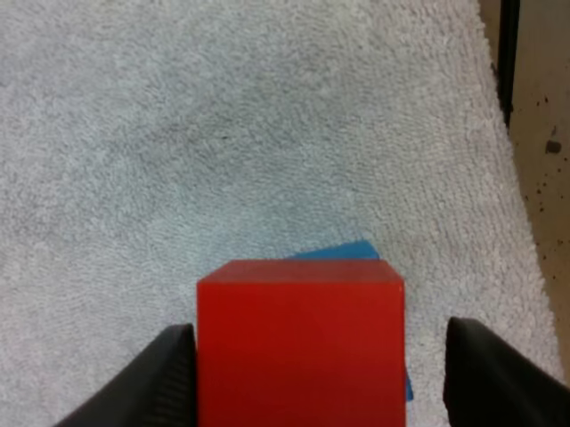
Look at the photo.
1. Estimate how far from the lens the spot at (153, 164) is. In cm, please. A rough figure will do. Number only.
18
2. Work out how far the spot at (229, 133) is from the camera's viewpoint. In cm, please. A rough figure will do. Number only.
18
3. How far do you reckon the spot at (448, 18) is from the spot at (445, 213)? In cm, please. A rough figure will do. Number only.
6
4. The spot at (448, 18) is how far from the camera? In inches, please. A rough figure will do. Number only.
7
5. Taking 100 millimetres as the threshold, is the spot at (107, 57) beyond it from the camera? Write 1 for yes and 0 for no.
1
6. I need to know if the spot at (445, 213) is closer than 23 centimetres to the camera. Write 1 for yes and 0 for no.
1
